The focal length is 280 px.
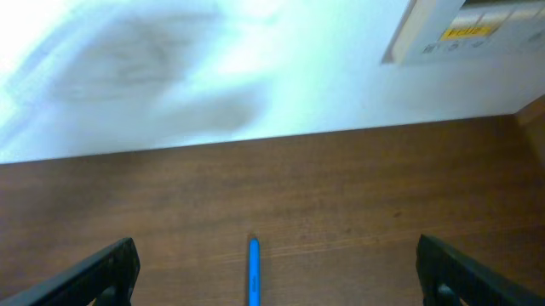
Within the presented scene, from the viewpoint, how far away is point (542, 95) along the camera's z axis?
33.6 cm

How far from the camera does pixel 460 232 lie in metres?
0.31

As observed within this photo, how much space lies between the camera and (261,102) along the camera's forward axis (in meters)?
0.29

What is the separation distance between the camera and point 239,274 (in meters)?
0.30

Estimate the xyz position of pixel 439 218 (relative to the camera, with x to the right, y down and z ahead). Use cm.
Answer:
(19.8, 7.8, 31.9)

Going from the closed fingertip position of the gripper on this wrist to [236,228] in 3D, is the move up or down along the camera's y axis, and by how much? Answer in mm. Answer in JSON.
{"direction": "down", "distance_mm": 53}

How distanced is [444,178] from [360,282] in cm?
16.7

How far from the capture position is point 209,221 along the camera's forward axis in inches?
12.70

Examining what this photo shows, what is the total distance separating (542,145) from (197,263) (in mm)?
447

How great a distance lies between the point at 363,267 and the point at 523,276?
16.9cm

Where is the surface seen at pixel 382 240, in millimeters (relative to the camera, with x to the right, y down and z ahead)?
(128, 100, 311)

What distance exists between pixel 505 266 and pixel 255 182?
291 mm

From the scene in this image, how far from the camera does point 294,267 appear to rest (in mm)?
301

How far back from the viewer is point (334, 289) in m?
0.29

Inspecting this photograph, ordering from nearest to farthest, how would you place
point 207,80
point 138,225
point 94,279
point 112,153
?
1. point 94,279
2. point 207,80
3. point 138,225
4. point 112,153

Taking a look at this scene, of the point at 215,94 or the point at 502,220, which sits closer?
the point at 215,94

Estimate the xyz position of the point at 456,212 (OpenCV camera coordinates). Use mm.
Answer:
(219, 72, 322)

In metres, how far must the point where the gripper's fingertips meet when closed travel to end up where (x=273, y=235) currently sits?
0.23

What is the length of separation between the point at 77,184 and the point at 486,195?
0.50m

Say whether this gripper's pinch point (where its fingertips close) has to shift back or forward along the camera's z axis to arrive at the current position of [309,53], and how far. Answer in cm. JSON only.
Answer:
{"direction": "forward", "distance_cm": 13.2}

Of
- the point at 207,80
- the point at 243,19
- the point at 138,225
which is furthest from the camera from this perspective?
the point at 138,225

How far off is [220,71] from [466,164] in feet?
1.05

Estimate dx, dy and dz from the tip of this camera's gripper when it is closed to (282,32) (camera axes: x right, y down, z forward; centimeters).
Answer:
(0.9, -12.4, 10.9)

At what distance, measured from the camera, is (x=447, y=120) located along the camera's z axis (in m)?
0.37

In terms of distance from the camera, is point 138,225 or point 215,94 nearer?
point 215,94

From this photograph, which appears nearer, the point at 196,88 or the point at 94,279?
the point at 94,279

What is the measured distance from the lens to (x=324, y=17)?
19.4cm
